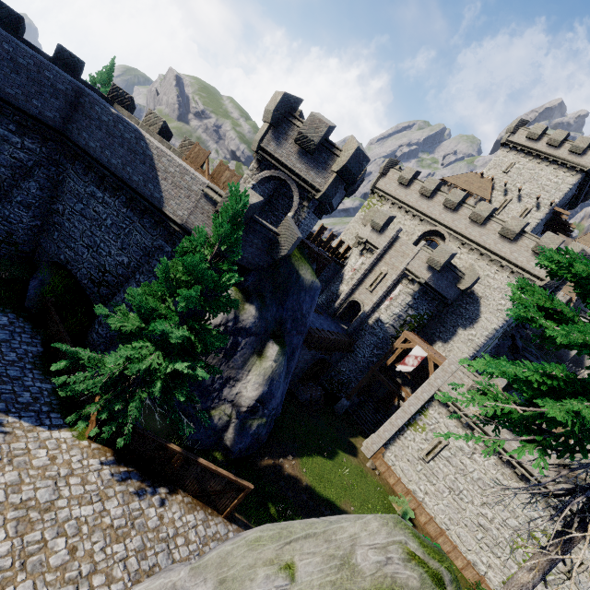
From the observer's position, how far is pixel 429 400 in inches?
907

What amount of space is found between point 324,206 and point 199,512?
17.4 metres

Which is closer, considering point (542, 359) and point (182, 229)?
point (182, 229)

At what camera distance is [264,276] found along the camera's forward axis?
1695 centimetres

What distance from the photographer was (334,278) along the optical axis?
33031 mm

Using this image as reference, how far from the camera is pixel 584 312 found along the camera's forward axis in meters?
63.7

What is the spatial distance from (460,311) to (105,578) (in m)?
29.9

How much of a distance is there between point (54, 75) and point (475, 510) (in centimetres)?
3567

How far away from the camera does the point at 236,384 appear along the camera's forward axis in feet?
52.6

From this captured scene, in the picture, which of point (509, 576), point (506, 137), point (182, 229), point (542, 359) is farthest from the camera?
point (542, 359)

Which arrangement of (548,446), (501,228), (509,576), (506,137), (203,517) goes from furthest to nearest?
(506,137) > (501,228) > (509,576) > (203,517) > (548,446)

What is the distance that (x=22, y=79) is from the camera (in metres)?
14.1

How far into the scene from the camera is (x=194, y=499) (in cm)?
1156

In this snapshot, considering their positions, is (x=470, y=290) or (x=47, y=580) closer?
(x=47, y=580)

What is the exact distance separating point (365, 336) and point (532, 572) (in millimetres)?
24553

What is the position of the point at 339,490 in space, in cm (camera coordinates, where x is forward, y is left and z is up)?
(1895, -287, -1259)

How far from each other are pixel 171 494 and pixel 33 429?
5.15 metres

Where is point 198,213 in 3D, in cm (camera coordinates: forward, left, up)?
(1505, 491, 416)

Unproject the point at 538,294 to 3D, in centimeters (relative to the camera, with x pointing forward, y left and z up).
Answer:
(568, -469, 1)

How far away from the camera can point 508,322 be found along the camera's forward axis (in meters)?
26.5

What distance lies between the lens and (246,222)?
48.8 feet

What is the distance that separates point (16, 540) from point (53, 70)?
19023 mm

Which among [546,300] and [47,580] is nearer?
[546,300]
